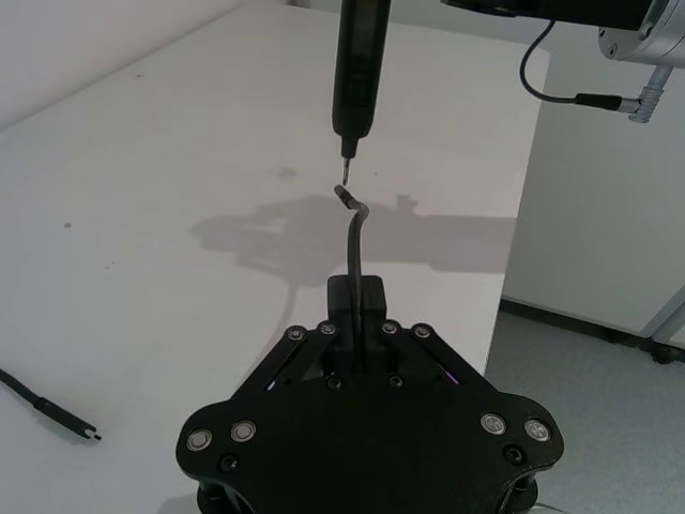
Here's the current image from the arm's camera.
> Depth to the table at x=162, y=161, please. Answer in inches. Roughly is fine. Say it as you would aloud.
Sixteen inches.
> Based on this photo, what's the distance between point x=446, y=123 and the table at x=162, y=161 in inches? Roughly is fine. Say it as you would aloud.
Twelve inches.
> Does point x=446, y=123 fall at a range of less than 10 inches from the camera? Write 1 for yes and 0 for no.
0
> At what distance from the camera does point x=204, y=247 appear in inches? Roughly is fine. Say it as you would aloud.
Thirteen inches.
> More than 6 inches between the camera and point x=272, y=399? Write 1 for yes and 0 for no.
0
